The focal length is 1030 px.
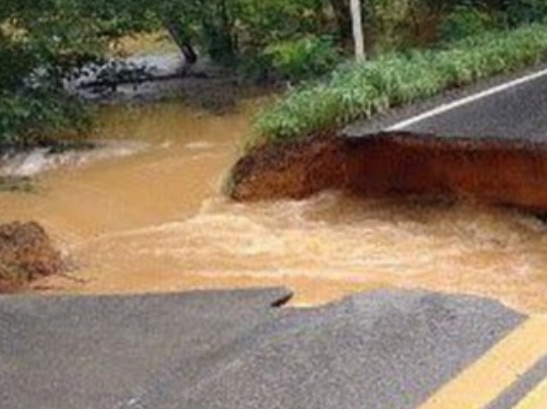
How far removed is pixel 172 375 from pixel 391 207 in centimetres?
380

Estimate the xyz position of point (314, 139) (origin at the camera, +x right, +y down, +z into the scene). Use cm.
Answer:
(33, -52, 824)

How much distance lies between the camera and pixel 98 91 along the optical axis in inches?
581

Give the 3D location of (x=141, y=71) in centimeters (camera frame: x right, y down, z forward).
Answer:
(-189, -193, 1510)

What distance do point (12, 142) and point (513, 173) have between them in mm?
6444

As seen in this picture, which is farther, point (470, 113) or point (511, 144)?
point (470, 113)

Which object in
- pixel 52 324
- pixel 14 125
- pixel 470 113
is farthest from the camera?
pixel 14 125

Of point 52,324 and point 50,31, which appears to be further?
point 50,31

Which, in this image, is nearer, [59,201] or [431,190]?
[431,190]

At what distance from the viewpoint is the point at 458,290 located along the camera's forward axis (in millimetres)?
5559

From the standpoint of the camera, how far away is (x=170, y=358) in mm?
4162

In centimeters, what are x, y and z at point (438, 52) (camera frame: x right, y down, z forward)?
(180, -168, 1119)

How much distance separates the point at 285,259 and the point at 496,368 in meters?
2.87

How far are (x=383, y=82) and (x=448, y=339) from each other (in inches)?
216

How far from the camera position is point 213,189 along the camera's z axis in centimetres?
903

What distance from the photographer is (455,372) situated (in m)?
3.68

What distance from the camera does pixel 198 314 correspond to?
4.67 m

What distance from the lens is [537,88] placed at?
371 inches

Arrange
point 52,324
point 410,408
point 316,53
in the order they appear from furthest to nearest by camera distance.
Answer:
1. point 316,53
2. point 52,324
3. point 410,408

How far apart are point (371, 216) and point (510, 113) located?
1620 mm

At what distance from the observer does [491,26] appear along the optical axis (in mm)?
14304

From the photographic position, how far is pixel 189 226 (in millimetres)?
7491

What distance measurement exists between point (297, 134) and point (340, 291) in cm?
300
